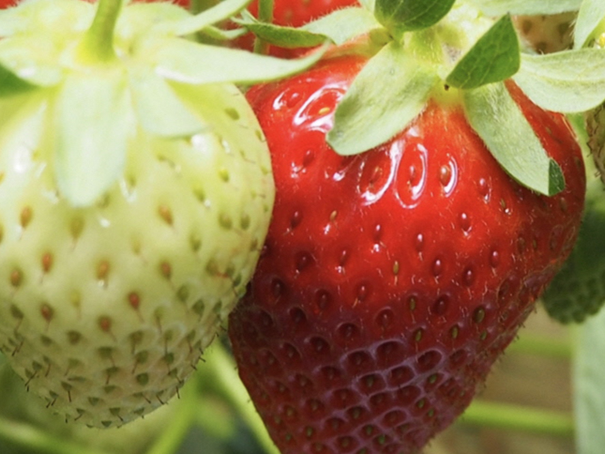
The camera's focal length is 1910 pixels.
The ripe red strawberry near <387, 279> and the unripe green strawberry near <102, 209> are 3.4 centimetres apart.
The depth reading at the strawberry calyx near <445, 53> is 18.7 centimetres.
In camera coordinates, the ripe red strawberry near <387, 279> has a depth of 18.8 centimetres.
